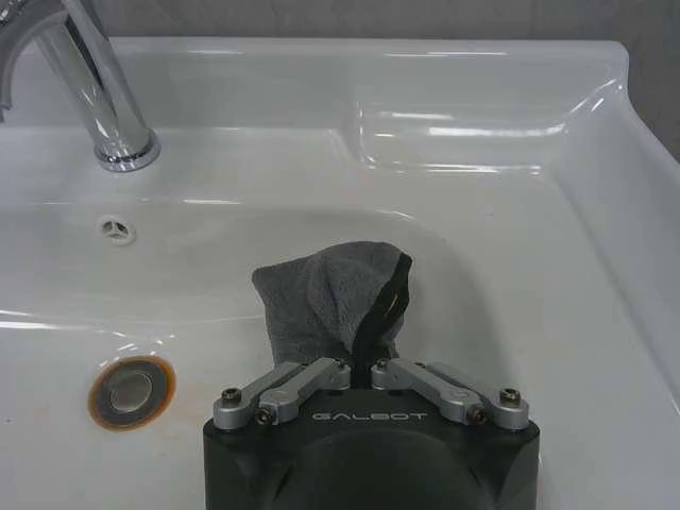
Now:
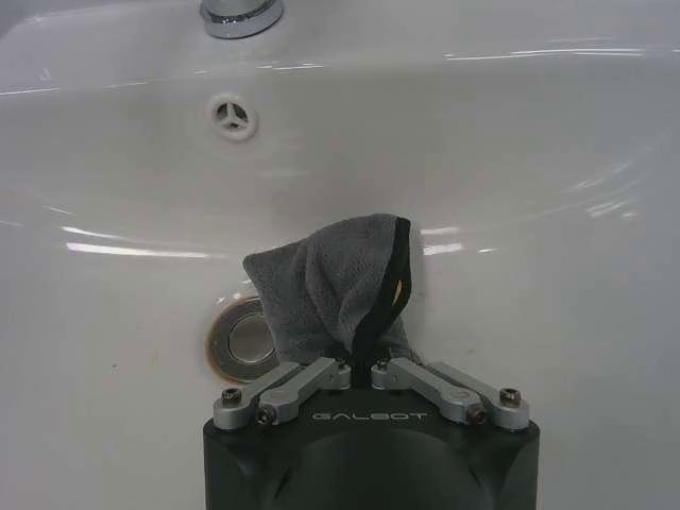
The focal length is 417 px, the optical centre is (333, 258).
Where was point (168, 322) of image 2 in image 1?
[56, 382]
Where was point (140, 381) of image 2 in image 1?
[27, 434]
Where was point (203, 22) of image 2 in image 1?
[96, 159]
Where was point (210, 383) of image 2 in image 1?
[90, 431]
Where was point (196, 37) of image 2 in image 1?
[89, 172]
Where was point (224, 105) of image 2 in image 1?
[109, 222]
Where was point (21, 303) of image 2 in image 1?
out of view
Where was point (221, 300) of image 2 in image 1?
[104, 363]
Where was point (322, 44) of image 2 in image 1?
[181, 187]
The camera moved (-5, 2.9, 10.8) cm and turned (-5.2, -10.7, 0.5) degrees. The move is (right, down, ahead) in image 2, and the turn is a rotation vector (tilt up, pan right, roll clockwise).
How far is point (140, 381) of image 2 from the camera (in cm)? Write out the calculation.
In image 1: (27, 434)
Lens distortion: small
Without the rotation = (27, 434) rotated by (5.2, 10.7, -0.5) degrees = (142, 377)
Shift in y = 377 - 381 = -4 px, too small to triangulate
Estimated depth ≈ 28.0 cm
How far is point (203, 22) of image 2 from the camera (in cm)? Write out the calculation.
In image 1: (96, 159)
Lens distortion: small
Without the rotation = (96, 159) rotated by (5.2, 10.7, -0.5) degrees = (185, 130)
Shift in y = 130 - 22 = 108 px
Pixels from centre = 130 - 258 = -128 px
Depth = (focal length * move down - pixels from centre * move ahead) / shift = (417 * 2.9 - (-128) * 10.8) / 108 = (1209.3 - (-1382.4)) / 108 = 2591.7 / 108 = 24.0 cm
